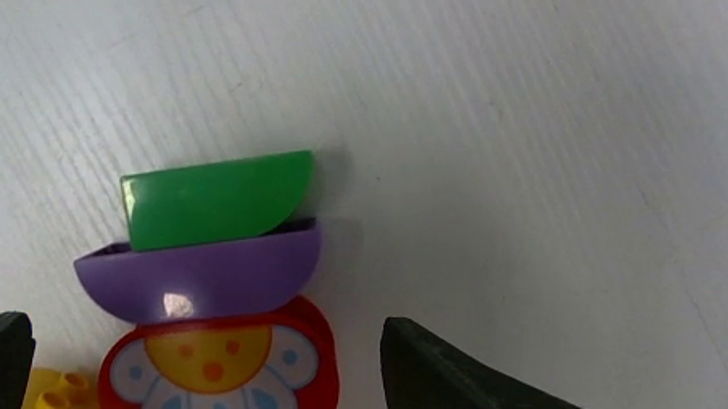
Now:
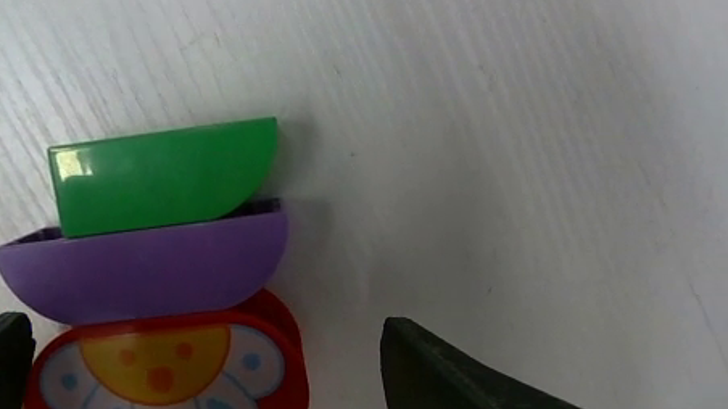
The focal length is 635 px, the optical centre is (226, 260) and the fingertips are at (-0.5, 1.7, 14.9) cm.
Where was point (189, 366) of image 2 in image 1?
[237, 360]
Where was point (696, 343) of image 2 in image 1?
[697, 349]
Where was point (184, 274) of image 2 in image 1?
[232, 282]
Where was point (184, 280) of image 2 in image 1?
[232, 287]
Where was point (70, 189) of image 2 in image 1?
[137, 211]
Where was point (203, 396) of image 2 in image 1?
[249, 386]
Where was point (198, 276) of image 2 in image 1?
[244, 283]
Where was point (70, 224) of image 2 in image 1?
[137, 240]
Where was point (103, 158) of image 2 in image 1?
[165, 186]
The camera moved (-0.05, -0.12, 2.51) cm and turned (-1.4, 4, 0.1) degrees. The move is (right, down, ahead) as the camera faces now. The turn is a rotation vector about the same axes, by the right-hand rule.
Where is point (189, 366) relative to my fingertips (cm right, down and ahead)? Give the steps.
Match in image 1: (237, 360)
Lens distortion: small
With the camera's turn undone = (237, 360) rotated by (1.4, -4, -0.1) degrees = (193, 344)
Disparity in y = 344 - 366 = -22 px
Pixels from centre = 344 - 260 = 84 px
Depth = (focal length * move down - pixels from centre * move ahead) / disparity = (635 * (-0.12) - 84 * 2.51) / (-22) = (-76.2 - 210.84) / (-22) = -287.04 / (-22) = 13.0 cm
Right of the camera = (x - centre x) * depth / focal length = (189 - 226) * 13.0 / 635 = -0.8 cm
Down from the camera = (y - centre y) * depth / focal length = (366 - 260) * 13.0 / 635 = 2.2 cm
From the fingertips = (right, down, depth) - fingertips = (-0.8, 2.2, 13.0) - (-0.5, 1.7, 14.9) = (-0.3, 0.5, -1.9) cm
Between the fingers? maybe
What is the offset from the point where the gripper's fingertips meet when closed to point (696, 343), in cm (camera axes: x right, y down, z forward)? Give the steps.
Match in image 1: (697, 349)
Lens distortion: small
With the camera's turn undone = (697, 349) rotated by (1.4, -4, -0.1) degrees = (630, 329)
Disparity in x = 630 - 696 = -66 px
Pixels from centre = 630 - 226 = 404 px
Depth = (focal length * move right - pixels from centre * move ahead) / disparity = (635 * (-0.05) - 404 * 2.51) / (-66) = (-31.75 - 1014.04) / (-66) = -1045.79 / (-66) = 15.8 cm
Right of the camera ~ 11.9 cm
Down from the camera ~ 2.1 cm
From the fingertips = (right, down, depth) - fingertips = (11.9, 2.1, 15.8) - (-0.5, 1.7, 14.9) = (12.4, 0.4, 0.9) cm
Between the fingers? no
